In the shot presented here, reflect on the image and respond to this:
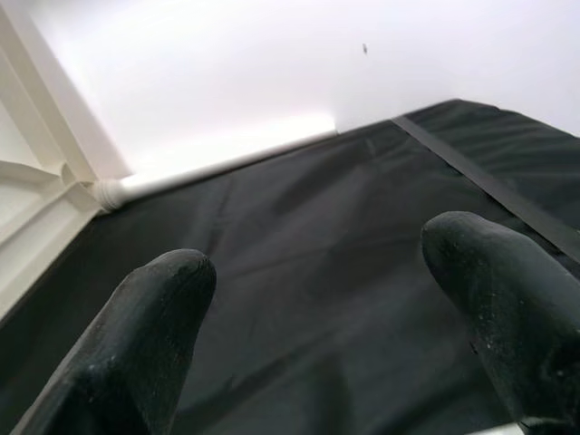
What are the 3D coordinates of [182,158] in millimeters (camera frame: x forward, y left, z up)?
(670, 197, 100)

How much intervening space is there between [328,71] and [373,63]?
0.244ft

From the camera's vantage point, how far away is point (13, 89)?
1.756 ft

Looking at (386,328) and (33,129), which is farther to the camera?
(33,129)

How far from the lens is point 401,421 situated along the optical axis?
0.668 ft

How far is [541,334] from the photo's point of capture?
60 mm

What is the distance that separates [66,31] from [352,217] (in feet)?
1.710

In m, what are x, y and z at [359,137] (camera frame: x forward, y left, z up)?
(0.611, -0.115, 0.126)

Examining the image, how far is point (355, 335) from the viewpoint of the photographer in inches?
10.59

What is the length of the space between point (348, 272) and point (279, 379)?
0.423ft

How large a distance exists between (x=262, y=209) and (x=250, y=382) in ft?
0.939

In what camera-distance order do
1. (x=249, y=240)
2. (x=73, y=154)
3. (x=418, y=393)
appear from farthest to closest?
1. (x=73, y=154)
2. (x=249, y=240)
3. (x=418, y=393)

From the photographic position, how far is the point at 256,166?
24.89 inches

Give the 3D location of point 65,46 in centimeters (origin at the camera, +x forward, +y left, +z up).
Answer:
(57.1, 35.1, 26.0)

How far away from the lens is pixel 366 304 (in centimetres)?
29.9

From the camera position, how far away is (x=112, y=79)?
23.57 inches

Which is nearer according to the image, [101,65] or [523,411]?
[523,411]

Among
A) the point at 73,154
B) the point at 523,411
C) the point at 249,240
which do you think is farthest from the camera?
the point at 73,154

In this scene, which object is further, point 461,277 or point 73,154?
point 73,154

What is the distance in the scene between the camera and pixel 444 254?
0.090m

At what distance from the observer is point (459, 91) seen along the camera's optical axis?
2.026 feet

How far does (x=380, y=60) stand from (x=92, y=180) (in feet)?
1.761

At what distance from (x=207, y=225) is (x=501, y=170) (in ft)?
1.227
